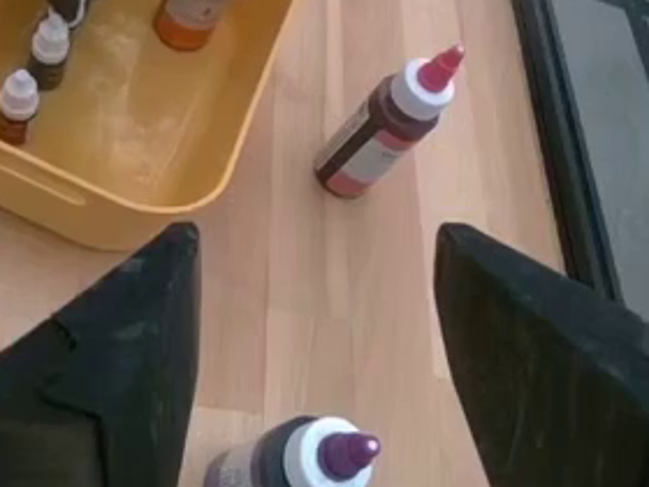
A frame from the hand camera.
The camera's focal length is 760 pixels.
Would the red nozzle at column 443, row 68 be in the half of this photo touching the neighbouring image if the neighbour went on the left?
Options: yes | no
no
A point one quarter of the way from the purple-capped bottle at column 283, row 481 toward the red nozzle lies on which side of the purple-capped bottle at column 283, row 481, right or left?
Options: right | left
right
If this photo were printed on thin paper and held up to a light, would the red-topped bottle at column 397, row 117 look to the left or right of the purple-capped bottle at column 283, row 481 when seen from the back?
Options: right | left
left
